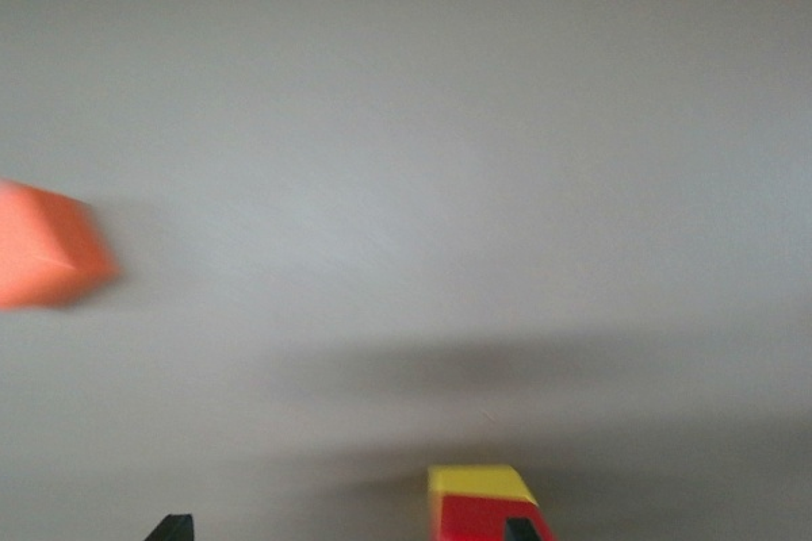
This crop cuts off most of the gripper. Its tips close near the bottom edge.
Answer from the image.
Q: Figure out the distance from the fingertips to the orange block at pixel [25, 246]. Give it in cm. Round it. Say it as you would aloud.
A: twenty-two centimetres
Q: Along the approach vector, what's the offset from the TCP to the yellow block at pixel [489, 480] in cm? Round it. Say it as you would aloud.
A: twelve centimetres
Q: In which lateral direction, left or right, does the yellow block at pixel [489, 480] sit relative to the gripper?
A: right
